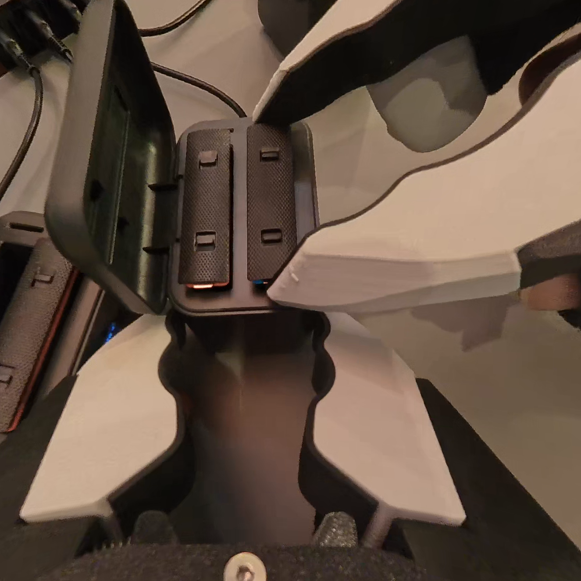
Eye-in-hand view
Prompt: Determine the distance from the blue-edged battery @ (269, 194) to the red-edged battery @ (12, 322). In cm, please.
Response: ~8.3 cm

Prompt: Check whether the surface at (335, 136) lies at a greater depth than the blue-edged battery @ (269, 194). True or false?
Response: true

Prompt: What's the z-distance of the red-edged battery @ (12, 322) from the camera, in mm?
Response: ~91 mm

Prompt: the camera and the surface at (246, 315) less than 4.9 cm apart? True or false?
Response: false

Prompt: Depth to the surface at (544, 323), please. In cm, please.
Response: ~16.1 cm

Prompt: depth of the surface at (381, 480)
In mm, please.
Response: ~65 mm

